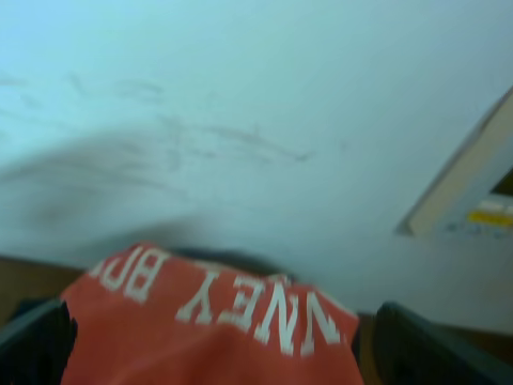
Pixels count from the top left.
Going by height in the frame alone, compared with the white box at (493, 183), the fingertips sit lower.
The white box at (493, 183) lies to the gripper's right.
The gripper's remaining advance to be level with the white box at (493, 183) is 14 cm.
